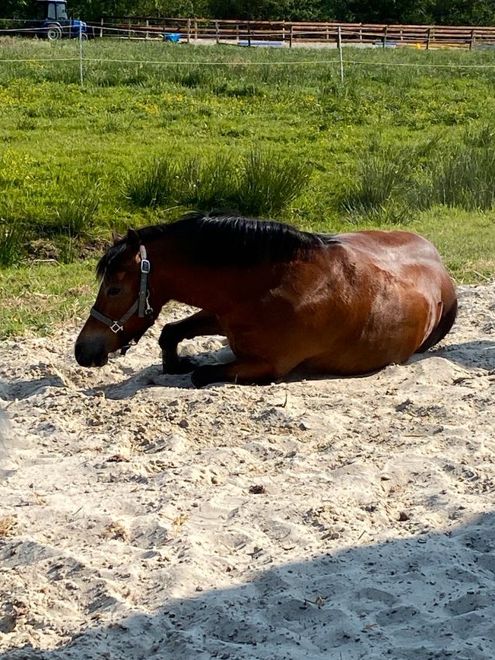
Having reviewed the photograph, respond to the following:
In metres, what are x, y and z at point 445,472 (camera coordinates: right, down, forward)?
(0.91, 0.66, 4.23)

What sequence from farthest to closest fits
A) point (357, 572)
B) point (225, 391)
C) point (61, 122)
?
point (61, 122)
point (225, 391)
point (357, 572)

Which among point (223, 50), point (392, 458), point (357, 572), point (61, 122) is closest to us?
point (357, 572)

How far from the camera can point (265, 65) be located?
2469 centimetres

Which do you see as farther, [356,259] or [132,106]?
[132,106]

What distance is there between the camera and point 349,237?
614 cm

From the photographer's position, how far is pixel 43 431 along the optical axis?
4.85 m

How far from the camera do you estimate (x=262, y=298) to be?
543 centimetres

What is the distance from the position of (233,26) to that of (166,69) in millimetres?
30179

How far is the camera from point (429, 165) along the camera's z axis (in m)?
13.8

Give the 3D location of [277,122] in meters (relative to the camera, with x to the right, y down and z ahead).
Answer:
(0.57, -4.01, 17.58)

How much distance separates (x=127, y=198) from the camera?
11427mm

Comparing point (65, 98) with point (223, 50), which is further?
point (223, 50)

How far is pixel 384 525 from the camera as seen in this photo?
12.4 ft

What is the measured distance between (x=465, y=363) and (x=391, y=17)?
68.7 metres

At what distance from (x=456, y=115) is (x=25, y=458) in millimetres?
16543

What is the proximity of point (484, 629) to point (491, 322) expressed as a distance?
4139 mm

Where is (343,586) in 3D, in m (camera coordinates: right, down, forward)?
(0.34, 0.92, 3.28)

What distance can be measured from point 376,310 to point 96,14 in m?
51.2

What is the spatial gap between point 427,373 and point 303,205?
666 cm

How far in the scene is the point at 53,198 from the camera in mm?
11093

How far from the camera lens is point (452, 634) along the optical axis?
2.97 metres

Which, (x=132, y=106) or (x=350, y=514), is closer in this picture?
(x=350, y=514)
